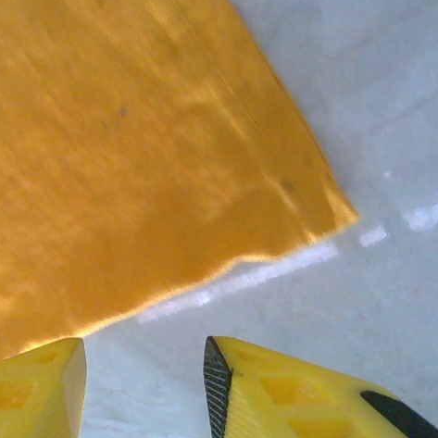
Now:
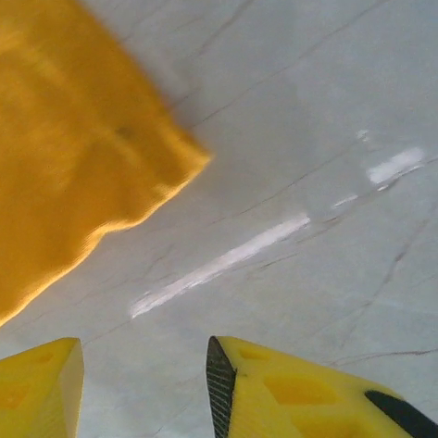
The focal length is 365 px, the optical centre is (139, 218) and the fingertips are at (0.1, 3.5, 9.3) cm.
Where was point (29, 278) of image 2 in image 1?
[152, 287]
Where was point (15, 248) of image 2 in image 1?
[148, 260]
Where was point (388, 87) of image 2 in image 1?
out of view
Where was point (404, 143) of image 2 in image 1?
out of view
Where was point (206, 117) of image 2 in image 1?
[364, 185]
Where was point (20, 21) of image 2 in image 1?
[224, 83]
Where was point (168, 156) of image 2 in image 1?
[323, 209]
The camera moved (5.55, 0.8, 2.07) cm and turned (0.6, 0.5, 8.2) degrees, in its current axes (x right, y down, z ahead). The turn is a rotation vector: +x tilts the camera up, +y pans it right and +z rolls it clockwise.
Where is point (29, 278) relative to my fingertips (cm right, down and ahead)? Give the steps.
In image 1: (152, 287)
Lens distortion: small
Without the rotation = (152, 287) rotated by (-0.6, -0.5, -8.2) degrees = (159, 289)
Disparity in x = 159 - 29 = 130 px
Pixels from centre = 159 - 139 = 20 px
Depth = (focal length * move right - pixels from centre * move ahead) / disparity = (365 * 5.55 - 20 * 2.07) / 130 = (2025.75 - 41.4) / 130 = 1984.35 / 130 = 15.3 cm
Right of the camera = (x - centre x) * depth / focal length = (29 - 139) * 15.3 / 365 = -4.6 cm
Down from the camera = (y - centre y) * depth / focal length = (278 - 218) * 15.3 / 365 = 2.5 cm
From the fingertips = (right, down, depth) - fingertips = (-4.6, 2.5, 15.3) - (0.1, 3.5, 9.3) = (-4.7, -1.0, 6.0) cm
Between the fingers? no
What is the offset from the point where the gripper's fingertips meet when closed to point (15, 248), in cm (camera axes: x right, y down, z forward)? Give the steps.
In image 1: (148, 260)
Lens distortion: small
Without the rotation = (148, 260) rotated by (-0.6, -0.5, -8.2) degrees = (151, 262)
Disparity in x = 151 - 15 = 136 px
Pixels from centre = 151 - 139 = 12 px
Depth = (focal length * move right - pixels from centre * move ahead) / disparity = (365 * 5.55 - 12 * 2.07) / 136 = (2025.75 - 24.84) / 136 = 2000.91 / 136 = 14.7 cm
Right of the camera = (x - centre x) * depth / focal length = (15 - 139) * 14.7 / 365 = -5.0 cm
Down from the camera = (y - centre y) * depth / focal length = (248 - 218) * 14.7 / 365 = 1.2 cm
From the fingertips = (right, down, depth) - fingertips = (-5.0, 1.2, 14.7) - (0.1, 3.5, 9.3) = (-5.1, -2.3, 5.4) cm
Between the fingers? no
